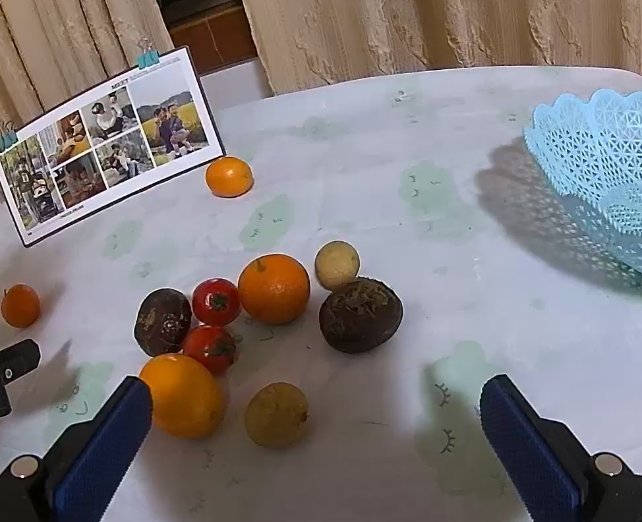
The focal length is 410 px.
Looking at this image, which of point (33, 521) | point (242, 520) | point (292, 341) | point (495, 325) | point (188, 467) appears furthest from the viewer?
point (292, 341)

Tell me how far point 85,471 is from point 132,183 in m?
0.428

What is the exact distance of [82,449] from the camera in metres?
0.069

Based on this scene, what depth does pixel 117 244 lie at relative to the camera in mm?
348

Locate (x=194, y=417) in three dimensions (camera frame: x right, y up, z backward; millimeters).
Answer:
(-54, -67, -158)

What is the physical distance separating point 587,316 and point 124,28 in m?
0.782

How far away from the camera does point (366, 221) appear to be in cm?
27.6

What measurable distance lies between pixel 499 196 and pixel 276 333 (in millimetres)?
177

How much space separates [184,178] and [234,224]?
0.496ft

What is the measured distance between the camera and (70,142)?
15.83 inches

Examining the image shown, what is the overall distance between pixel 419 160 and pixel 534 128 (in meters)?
0.117

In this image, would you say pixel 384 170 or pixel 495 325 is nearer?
pixel 495 325

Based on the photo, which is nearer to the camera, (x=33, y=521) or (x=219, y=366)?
(x=33, y=521)

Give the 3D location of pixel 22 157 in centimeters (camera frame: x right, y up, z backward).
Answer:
(-37.0, 13.0, -39.1)

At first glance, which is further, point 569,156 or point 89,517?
point 569,156

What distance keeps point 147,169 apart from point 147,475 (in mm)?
364

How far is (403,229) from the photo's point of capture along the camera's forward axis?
259mm

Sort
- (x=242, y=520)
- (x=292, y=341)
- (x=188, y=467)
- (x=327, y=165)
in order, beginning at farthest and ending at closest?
1. (x=327, y=165)
2. (x=292, y=341)
3. (x=188, y=467)
4. (x=242, y=520)

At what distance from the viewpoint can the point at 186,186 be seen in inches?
16.07

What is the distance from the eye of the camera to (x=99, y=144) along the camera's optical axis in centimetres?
41.1

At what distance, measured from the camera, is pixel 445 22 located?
0.564 meters

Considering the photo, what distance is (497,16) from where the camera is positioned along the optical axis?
59.8 cm

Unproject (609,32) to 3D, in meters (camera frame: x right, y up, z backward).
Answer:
(0.578, 0.457, -0.557)
